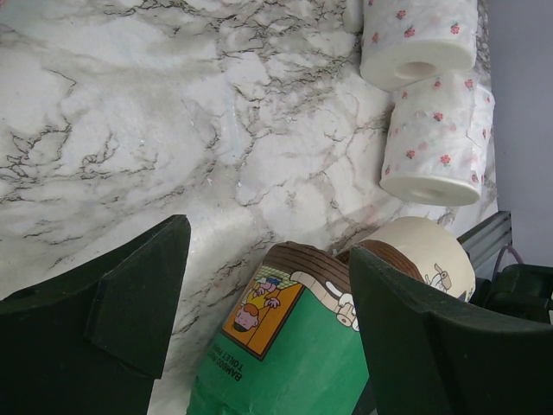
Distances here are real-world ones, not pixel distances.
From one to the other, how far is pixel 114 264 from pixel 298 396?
159mm

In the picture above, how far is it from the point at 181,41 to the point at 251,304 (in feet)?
0.66

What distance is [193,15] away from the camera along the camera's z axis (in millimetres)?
254

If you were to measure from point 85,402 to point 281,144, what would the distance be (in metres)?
0.27

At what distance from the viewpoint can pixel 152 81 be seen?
0.779 ft

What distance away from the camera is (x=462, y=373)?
6.8 centimetres

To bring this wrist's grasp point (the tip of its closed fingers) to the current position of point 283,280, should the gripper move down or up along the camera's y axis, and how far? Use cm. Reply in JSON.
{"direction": "down", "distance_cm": 3.0}

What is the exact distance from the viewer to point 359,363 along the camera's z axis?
0.23m

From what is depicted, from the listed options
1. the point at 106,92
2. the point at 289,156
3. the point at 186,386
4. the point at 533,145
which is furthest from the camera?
the point at 533,145

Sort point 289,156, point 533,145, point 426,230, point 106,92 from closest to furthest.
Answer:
point 106,92 → point 289,156 → point 426,230 → point 533,145

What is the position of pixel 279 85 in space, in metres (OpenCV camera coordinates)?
(0.001, -0.116, 0.310)

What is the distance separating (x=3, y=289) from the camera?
18.9 cm

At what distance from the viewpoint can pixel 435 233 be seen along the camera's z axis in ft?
1.12

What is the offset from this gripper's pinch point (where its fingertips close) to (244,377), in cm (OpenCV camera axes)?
(-1.5, 8.4, 5.9)

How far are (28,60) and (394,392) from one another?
24.5 centimetres

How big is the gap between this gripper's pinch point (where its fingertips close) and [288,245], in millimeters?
112

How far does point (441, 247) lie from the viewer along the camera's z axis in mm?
330

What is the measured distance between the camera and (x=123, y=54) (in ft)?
0.74

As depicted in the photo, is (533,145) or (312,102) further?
(533,145)

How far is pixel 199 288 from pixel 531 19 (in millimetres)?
719

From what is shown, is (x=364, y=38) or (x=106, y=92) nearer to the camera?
(x=106, y=92)

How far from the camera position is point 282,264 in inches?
9.74

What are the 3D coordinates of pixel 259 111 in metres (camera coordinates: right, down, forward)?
(-0.017, -0.088, 0.297)

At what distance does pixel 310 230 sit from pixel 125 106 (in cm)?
19.9

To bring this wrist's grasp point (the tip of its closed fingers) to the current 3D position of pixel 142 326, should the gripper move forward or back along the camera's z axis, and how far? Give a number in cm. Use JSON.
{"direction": "back", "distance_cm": 5.4}

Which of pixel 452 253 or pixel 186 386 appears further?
pixel 452 253

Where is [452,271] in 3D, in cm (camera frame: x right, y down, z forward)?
(16.5, 5.7, 32.0)
